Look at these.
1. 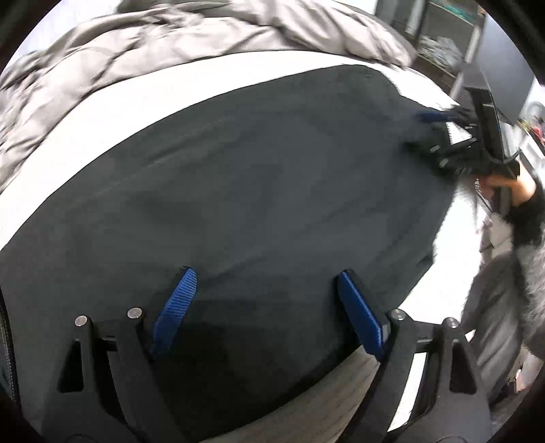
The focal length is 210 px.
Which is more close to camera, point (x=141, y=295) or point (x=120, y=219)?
Point (x=141, y=295).
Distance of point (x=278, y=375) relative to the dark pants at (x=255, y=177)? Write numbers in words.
Thirteen centimetres.
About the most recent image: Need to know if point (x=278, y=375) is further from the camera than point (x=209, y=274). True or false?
False.
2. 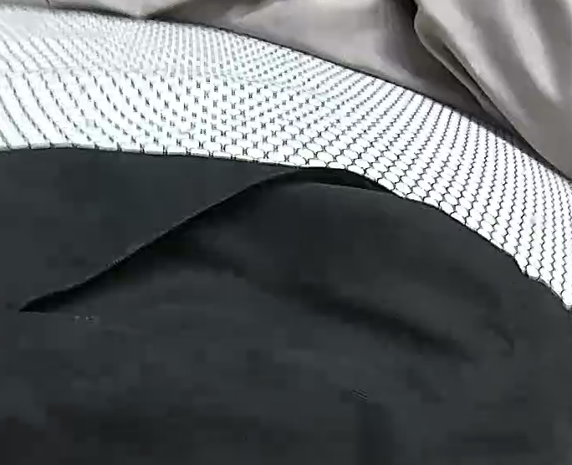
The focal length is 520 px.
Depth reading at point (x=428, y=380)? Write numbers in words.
Sixteen centimetres.
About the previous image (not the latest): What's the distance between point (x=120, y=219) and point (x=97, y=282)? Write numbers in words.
Five centimetres.
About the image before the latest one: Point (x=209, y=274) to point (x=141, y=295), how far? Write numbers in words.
Five centimetres.
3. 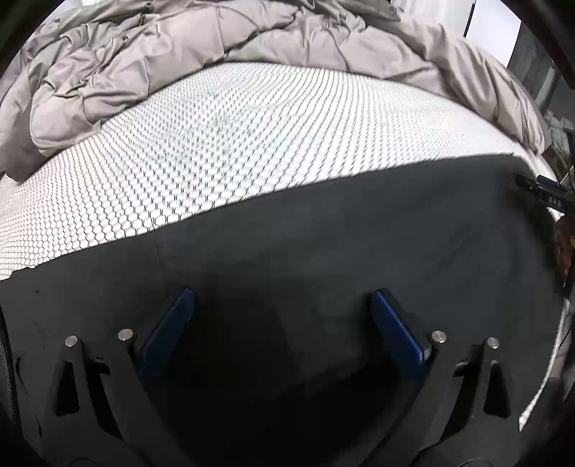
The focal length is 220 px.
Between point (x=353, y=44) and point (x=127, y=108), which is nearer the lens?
Point (x=127, y=108).
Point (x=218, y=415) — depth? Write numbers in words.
Eight centimetres.
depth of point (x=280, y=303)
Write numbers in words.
Eleven centimetres.
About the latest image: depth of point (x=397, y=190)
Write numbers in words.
Fifteen centimetres.
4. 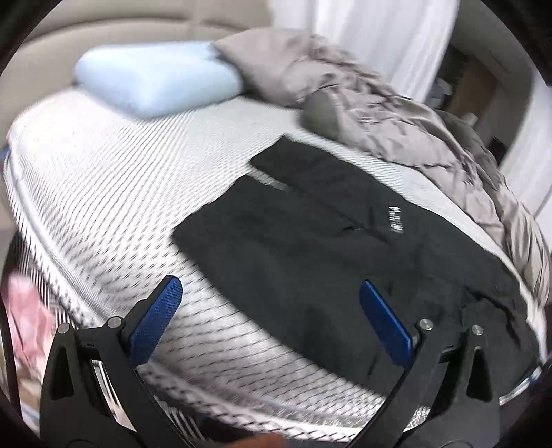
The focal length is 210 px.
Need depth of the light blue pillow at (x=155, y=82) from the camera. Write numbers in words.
Twenty-nine centimetres.
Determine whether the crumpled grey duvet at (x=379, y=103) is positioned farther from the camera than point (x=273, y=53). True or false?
True.
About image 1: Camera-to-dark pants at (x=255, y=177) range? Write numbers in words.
Sixteen centimetres.
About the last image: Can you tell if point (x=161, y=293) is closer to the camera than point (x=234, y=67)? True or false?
True.
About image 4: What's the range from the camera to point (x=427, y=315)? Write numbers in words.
Eighteen centimetres.
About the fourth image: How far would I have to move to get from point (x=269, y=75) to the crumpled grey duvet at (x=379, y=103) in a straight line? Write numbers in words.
Thirty-nine centimetres.
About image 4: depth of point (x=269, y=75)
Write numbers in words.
Forty-eight centimetres.
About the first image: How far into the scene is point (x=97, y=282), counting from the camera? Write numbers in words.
Eleven centimetres.
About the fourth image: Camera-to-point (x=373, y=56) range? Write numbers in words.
One hundred three centimetres.
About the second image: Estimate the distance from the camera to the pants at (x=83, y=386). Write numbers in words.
Twelve centimetres.
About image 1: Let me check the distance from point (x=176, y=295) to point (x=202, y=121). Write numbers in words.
Seventeen centimetres.
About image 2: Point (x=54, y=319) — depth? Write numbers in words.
Thirteen centimetres.
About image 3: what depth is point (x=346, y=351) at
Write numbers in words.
Ten centimetres.
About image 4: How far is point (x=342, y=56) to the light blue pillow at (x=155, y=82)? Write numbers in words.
Sixty-two centimetres.
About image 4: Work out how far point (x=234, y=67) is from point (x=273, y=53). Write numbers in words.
Fourteen centimetres.
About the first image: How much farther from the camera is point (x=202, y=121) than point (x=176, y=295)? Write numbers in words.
Ten centimetres.
